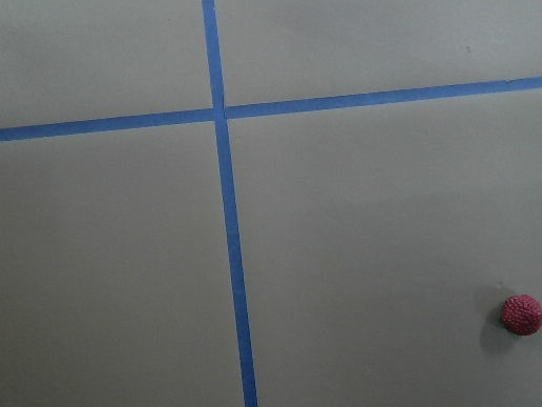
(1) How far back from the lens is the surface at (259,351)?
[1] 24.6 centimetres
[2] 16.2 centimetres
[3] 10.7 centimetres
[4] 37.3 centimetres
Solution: 4
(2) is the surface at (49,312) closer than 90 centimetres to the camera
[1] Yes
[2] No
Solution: 1
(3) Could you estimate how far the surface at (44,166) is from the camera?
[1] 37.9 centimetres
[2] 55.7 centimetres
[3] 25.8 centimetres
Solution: 1
